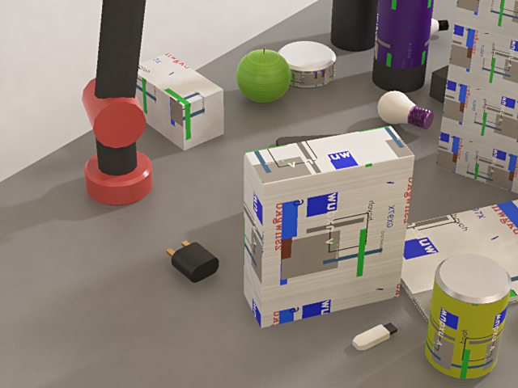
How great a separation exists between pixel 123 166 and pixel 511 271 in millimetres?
472

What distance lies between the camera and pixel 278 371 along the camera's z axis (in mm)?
1119

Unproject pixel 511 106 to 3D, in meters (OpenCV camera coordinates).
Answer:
(0.300, -0.105, 1.311)

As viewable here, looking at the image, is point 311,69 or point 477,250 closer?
point 477,250

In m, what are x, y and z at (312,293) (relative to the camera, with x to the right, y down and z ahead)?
(0.056, 0.106, 1.164)

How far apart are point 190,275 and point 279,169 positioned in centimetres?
20.3

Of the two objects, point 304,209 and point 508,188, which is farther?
point 508,188

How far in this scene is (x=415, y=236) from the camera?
1.285 metres

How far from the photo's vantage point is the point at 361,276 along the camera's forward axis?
1.174m

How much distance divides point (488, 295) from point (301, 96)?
0.578 m

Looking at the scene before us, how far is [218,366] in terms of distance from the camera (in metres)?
1.124

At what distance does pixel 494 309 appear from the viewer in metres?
1.057

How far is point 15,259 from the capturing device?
4.126 feet

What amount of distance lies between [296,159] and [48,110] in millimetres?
640

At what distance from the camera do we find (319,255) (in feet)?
3.728

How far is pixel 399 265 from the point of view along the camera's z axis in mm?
1184

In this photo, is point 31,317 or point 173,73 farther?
point 173,73

